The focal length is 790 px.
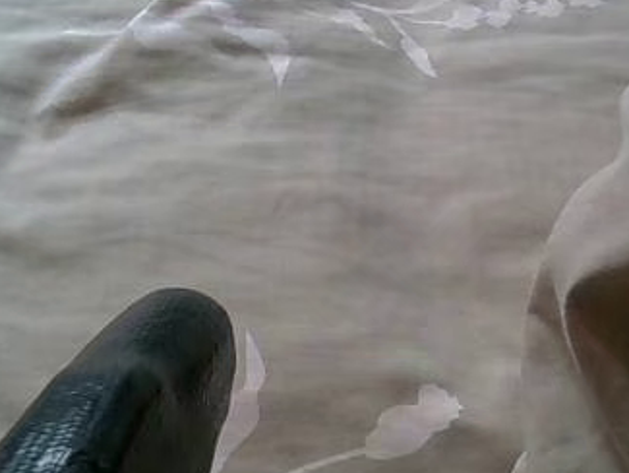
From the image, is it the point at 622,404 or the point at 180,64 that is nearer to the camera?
the point at 622,404

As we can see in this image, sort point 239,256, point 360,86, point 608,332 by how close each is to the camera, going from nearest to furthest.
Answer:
point 608,332 < point 239,256 < point 360,86

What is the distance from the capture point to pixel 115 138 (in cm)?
27.0

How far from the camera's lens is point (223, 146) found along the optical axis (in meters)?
0.263

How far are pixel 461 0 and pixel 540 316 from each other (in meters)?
0.160

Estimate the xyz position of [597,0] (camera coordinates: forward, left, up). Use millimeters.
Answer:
(286, -105, 88)

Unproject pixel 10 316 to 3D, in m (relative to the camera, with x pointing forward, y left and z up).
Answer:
(0.234, 0.085, -0.023)

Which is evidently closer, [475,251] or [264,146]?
[475,251]

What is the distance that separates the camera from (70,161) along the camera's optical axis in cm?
26.6

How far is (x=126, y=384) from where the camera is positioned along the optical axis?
7.4 centimetres

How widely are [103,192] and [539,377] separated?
0.484ft

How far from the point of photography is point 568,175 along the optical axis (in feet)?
0.785

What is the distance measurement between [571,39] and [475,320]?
0.402ft

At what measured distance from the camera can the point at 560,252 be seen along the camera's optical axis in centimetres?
16.3

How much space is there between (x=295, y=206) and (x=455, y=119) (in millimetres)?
62

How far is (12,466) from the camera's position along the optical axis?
2.57 inches

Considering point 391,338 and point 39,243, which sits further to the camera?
point 39,243

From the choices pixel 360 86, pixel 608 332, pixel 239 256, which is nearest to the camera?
pixel 608 332

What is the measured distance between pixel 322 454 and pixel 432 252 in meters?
0.068

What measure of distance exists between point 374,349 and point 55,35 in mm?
173

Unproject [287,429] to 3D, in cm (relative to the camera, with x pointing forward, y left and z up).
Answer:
(20.4, 0.7, -5.0)

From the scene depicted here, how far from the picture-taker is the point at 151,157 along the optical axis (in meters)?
0.264

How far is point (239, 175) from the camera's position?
0.838 ft
